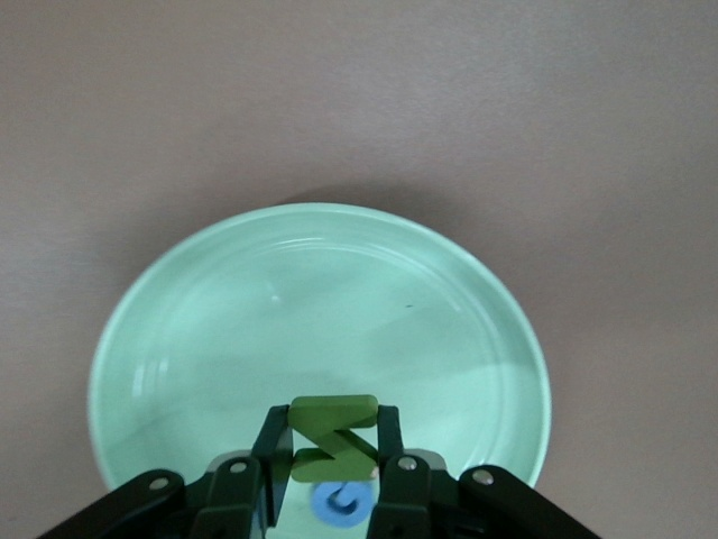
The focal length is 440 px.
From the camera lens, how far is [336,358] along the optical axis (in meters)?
0.202

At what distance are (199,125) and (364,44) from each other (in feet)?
0.248

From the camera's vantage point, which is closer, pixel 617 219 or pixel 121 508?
pixel 121 508

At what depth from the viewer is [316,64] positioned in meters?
0.175

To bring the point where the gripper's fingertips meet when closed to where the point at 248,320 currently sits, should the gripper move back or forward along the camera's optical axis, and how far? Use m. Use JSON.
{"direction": "forward", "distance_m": 0.034}

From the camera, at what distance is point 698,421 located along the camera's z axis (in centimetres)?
21.6

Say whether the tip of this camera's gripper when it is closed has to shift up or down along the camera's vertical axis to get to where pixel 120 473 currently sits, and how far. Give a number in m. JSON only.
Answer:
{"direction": "down", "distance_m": 0.031}

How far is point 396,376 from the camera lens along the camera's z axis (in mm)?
204

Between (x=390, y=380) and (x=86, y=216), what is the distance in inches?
6.11

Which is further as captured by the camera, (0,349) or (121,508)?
(0,349)

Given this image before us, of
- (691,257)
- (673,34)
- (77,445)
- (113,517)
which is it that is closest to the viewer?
(113,517)

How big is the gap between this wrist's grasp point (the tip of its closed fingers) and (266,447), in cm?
3.9

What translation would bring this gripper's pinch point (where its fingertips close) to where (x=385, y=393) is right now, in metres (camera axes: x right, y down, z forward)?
(0.022, -0.002, 0.042)

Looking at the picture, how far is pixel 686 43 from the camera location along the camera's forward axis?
17.4 centimetres

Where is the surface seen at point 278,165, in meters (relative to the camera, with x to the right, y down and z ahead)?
(-0.035, -0.045, 0.185)

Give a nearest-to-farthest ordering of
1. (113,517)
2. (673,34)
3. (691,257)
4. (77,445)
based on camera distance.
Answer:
(113,517), (673,34), (691,257), (77,445)

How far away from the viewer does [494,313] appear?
183 millimetres

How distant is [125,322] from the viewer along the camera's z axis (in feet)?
0.582

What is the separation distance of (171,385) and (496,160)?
17.9 centimetres

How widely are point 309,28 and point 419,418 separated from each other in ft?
0.585

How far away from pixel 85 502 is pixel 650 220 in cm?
31.0

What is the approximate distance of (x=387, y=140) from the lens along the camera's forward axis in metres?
0.182

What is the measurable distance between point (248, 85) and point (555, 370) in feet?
0.622

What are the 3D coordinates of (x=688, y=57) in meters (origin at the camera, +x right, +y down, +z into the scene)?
(0.133, -0.087, 0.175)

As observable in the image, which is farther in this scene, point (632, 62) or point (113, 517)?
point (632, 62)

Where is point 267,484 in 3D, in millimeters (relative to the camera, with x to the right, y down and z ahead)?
(-27, 61, 123)

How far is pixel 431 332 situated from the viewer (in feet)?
0.651
